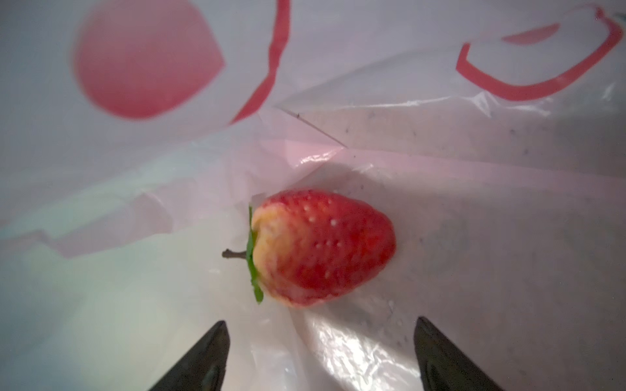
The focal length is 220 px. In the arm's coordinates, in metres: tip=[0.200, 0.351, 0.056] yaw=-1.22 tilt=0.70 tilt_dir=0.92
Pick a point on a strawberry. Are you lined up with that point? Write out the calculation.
Strawberry: at (320, 239)
Going straight down, the gripper lands at: (345, 298)
Offset right in the image ~ 0.001 m
Offset up in the image ~ 0.036 m
Image right, in the arm's axes = (cos(yaw), sin(yaw)) = (cos(-1.22), sin(-1.22)) = (0.344, -0.939)
Image up, in the arm's axes = (-sin(yaw), cos(yaw)) = (0.939, 0.344)
Move = offset right * image right + offset up * image up = 0.001 * (0.344, -0.939) + 0.036 * (0.939, 0.344) = (0.034, 0.011) m
Target = tip + move = (0.200, 0.351) + (0.034, 0.011) = (0.234, 0.362) m
Length of the move = sqrt(0.034**2 + 0.011**2) = 0.036 m
Lined up (within 0.02 m)? 0.036 >= 0.02, so no
